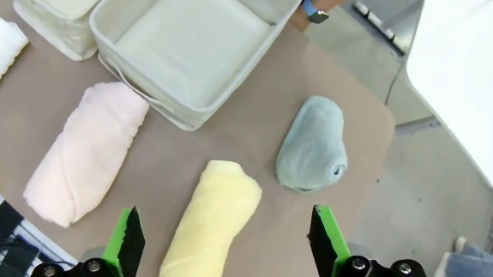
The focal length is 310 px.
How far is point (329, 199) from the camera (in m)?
0.568
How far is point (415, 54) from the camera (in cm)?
73.2
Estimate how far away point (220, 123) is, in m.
0.538
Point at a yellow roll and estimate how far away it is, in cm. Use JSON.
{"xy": [224, 202], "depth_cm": 45.3}
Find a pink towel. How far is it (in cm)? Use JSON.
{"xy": [77, 171], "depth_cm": 39.6}
